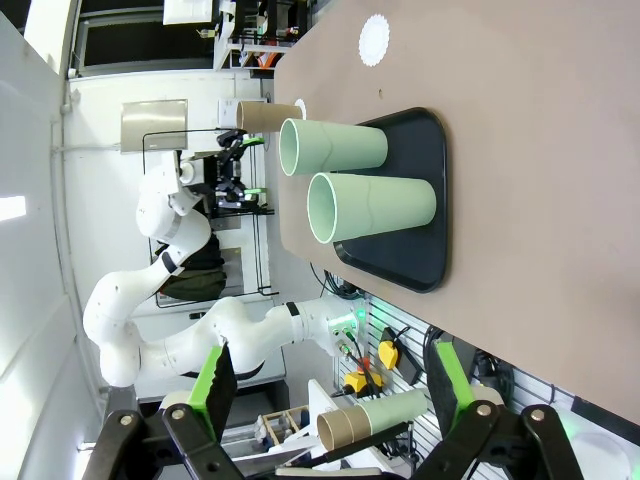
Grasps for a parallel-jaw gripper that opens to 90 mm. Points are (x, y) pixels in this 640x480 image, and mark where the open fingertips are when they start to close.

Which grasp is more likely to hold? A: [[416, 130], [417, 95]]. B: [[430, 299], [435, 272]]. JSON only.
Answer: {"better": "A", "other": "slips"}

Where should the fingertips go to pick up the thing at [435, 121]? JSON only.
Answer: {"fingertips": [[413, 268], [414, 300]]}

